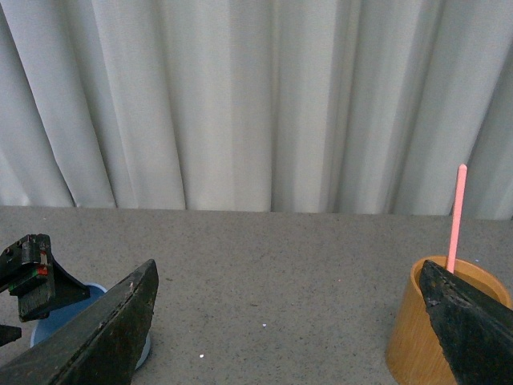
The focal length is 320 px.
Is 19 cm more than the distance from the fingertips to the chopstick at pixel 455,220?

Nope.

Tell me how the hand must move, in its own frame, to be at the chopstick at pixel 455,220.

Right 18.9 cm, then down 10.9 cm, then forward 18.6 cm.

